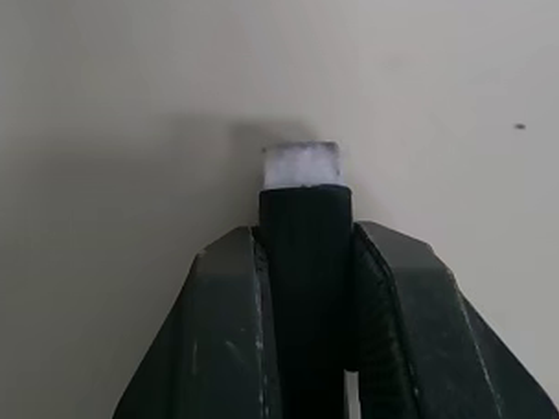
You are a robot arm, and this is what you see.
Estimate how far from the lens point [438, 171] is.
Roughly 10.4 centimeters.
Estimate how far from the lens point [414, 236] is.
Roughly 10.1 centimeters.
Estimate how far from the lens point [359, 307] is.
Roughly 8.8 centimeters.
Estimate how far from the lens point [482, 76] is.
Roughly 10.9 centimeters.
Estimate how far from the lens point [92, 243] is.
Roughly 9.5 centimeters.
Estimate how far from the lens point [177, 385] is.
Roughly 6.6 centimeters.
